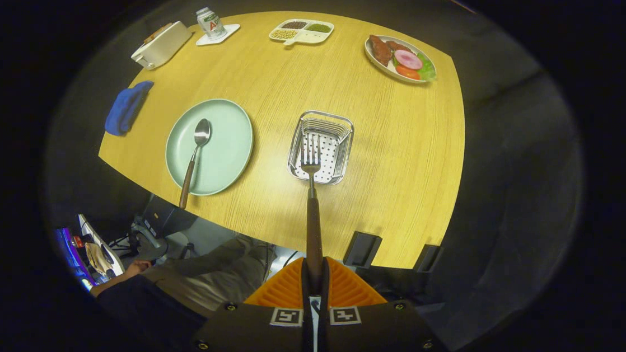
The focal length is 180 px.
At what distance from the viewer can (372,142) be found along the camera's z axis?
12.99 inches

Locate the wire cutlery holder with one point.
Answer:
(325, 145)

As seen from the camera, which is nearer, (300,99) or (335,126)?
(335,126)

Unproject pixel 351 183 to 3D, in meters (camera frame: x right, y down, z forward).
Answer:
(0.069, 0.016, 0.324)

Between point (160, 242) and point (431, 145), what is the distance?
5.893 feet

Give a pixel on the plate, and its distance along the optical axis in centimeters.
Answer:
(228,141), 33.0 centimeters

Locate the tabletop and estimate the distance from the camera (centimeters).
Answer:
(396, 147), 32.8 centimeters

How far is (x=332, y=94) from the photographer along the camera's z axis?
342 millimetres

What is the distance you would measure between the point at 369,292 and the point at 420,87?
18.95 inches

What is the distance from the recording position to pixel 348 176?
32.6cm

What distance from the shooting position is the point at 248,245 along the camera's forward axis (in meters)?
0.977

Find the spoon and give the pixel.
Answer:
[197,141]

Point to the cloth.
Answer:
(127,107)

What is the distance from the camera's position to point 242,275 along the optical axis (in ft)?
1.588

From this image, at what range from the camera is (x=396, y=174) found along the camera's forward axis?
324 millimetres

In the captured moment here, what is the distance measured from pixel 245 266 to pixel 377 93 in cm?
75.2

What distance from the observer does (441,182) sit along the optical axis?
32.0 cm

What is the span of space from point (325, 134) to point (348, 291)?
0.290m

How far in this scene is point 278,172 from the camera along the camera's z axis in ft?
1.078

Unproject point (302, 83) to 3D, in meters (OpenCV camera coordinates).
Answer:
(-0.022, -0.227, 0.346)

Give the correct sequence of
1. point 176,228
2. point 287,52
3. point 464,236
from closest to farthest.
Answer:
point 464,236 < point 287,52 < point 176,228

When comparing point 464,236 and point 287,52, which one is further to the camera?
point 287,52
